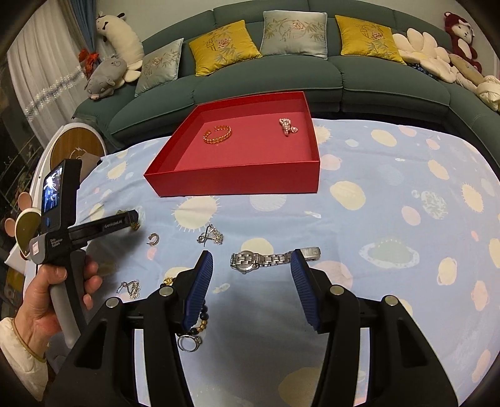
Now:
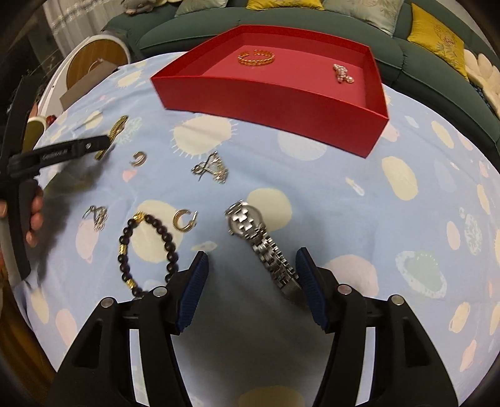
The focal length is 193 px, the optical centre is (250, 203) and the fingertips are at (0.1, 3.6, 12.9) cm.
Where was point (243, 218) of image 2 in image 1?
[242, 262]
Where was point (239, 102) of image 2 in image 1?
[215, 183]
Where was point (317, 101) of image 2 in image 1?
[269, 168]
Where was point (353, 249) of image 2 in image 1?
[323, 257]
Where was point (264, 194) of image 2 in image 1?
[251, 243]
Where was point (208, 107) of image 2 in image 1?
[194, 190]
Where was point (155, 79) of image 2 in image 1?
[147, 176]
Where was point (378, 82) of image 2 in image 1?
[312, 129]
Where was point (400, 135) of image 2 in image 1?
[342, 160]
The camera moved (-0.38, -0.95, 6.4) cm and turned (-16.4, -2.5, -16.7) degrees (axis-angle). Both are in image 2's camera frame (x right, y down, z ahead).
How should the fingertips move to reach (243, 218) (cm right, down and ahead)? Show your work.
In image 1: (242, 262)
Lens distortion: too large to triangulate
Depth ~ 13.3 cm
Right of the camera = (x - centre x) * depth / focal length = (243 - 250) * 13.3 / 193 = -0.5 cm
Down from the camera = (y - centre y) * depth / focal length = (218 - 203) * 13.3 / 193 = 1.0 cm
Offset = (right, down, depth) - fingertips = (-0.5, 1.0, 13.3) - (0.1, 3.6, 12.9) = (-0.6, -2.6, 0.4) cm
Would closing now pinch that exact spot? no
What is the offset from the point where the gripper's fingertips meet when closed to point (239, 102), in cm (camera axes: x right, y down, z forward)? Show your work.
In image 1: (215, 183)
Lens distortion: too large to triangulate
Depth ~ 15.6 cm
Right of the camera ~ -1.0 cm
Down from the camera ~ -9.0 cm
Offset = (right, down, depth) - fingertips = (-1.0, -9.0, 15.6) - (0.1, 3.6, 12.9) = (-1.1, -12.6, 2.7) cm
Would closing now pinch that exact spot? no
